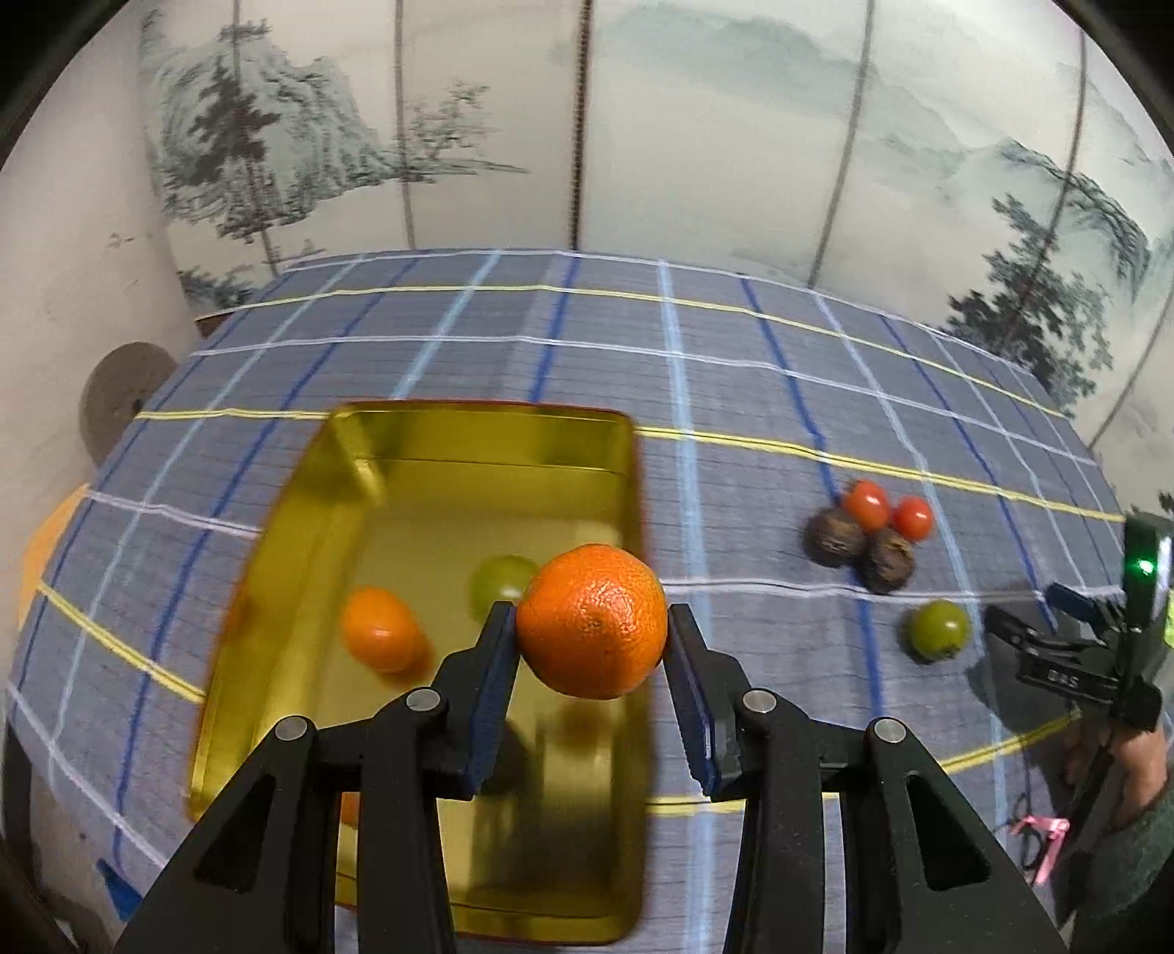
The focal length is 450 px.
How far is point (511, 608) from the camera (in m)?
0.11
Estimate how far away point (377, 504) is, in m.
0.24
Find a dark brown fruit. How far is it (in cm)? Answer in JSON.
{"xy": [833, 538], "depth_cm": 22.3}
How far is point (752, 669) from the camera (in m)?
0.19
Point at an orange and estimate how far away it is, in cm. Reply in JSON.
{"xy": [593, 614], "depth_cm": 10.1}
